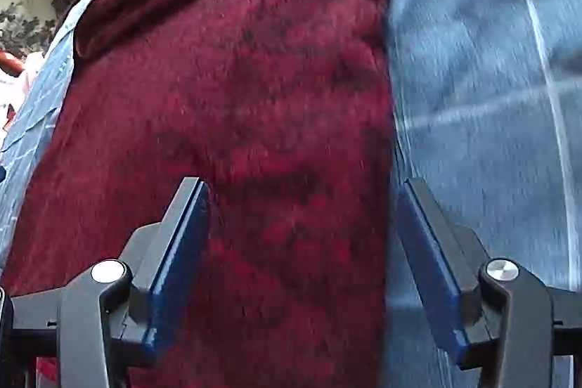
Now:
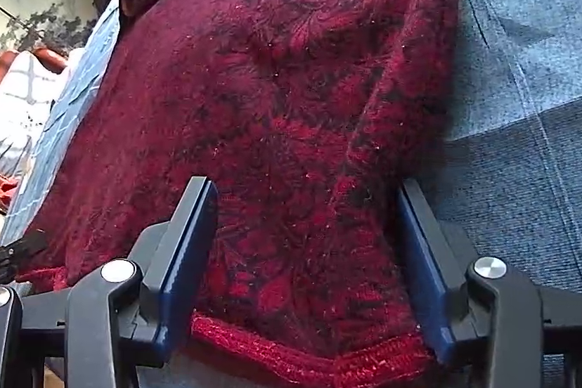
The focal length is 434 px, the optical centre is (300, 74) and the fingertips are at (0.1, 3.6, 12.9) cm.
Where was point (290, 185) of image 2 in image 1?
[231, 316]
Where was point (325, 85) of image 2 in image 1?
[262, 228]
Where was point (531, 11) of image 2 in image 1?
[452, 191]
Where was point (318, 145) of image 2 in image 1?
[255, 286]
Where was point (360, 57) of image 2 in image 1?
[294, 211]
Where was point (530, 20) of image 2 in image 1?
[450, 200]
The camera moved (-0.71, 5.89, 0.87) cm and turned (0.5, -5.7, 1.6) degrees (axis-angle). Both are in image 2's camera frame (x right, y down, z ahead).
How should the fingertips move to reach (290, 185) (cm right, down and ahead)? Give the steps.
Match in image 1: (231, 316)
Lens distortion: too large to triangulate
Depth ≈ 14.6 cm
Right of the camera = (x - centre x) × depth / focal length = (290 - 300) × 14.6 / 434 = -0.3 cm
Down from the camera = (y - centre y) × depth / focal length = (185 - 74) × 14.6 / 434 = 3.7 cm
Offset = (right, down, depth) - fingertips = (-0.3, 3.7, 14.6) - (0.1, 3.6, 12.9) = (-0.4, 0.1, 1.7) cm
If I closed now, would that point be between the fingertips? no
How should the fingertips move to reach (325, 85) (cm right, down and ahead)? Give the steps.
Match in image 1: (262, 228)
Lens distortion: small
With the camera's turn undone = (262, 228) rotated by (-0.5, 5.7, -1.6) degrees = (310, 232)
Parallax in y = 232 - 85 = 147 px
Pixels from centre = 232 - 74 = 158 px
Depth = (focal length × move down - pixels from centre × move ahead) / parallax = (434 × 5.89 - 158 × 0.87) / 147 = (2556.26 - 137.46) / 147 = 2418.8 / 147 = 16.5 cm
Right of the camera = (x - centre x) × depth / focal length = (325 - 300) × 16.5 / 434 = 1.0 cm
Down from the camera = (y - centre y) × depth / focal length = (85 - 74) × 16.5 / 434 = 0.4 cm
Offset = (right, down, depth) - fingertips = (1.0, 0.4, 16.5) - (0.1, 3.6, 12.9) = (0.9, -3.2, 3.6) cm
If I closed now, would that point be between the fingertips? no
